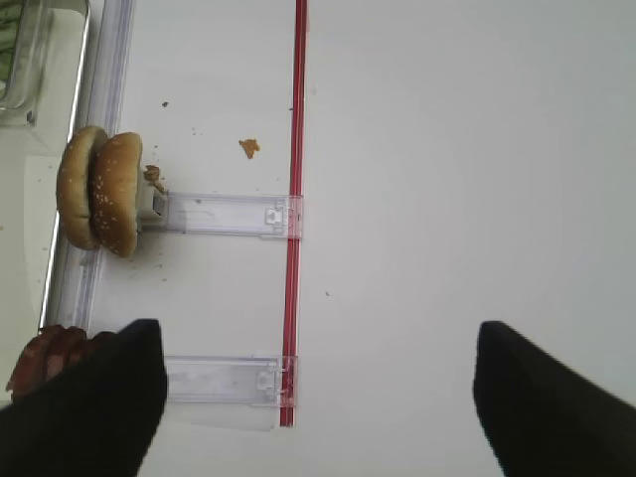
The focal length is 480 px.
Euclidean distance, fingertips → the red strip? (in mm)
285 mm
